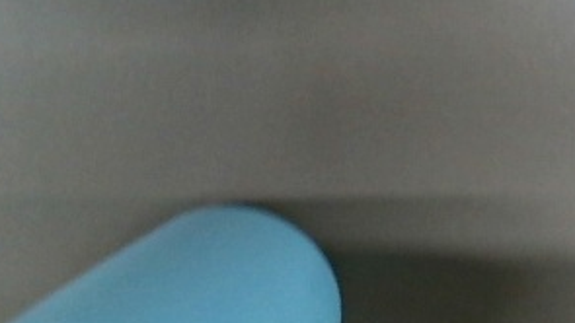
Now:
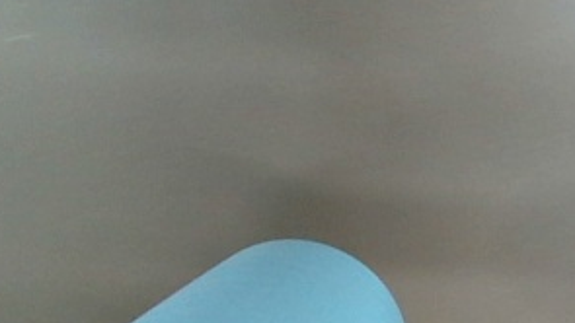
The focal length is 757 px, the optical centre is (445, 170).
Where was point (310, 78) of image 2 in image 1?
[17, 83]
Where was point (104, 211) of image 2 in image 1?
out of view
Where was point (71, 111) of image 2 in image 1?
out of view
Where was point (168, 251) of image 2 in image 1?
out of view
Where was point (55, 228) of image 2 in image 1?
out of view
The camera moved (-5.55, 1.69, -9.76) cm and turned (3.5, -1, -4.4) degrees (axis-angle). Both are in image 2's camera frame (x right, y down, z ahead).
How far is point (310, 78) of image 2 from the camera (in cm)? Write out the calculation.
In image 1: (17, 83)
Lens distortion: small
Corrected for the turn = (17, 83) rotated by (-3.5, 1, 4.4) degrees = (43, 99)
Parallax in x = 43 - 310 = -267 px
Pixels from centre = 43 - 445 = -402 px
Depth = (focal length * move right - pixels from centre * move ahead) / parallax = (757 * (-5.55) - (-402) * (-9.76)) / (-267) = (-4201.35 - 3923.52) / (-267) = -8124.87 / (-267) = 30.4 cm
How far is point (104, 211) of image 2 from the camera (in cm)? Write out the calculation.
In image 1: out of view, so can't triangulate
Depth ~ 32.4 cm
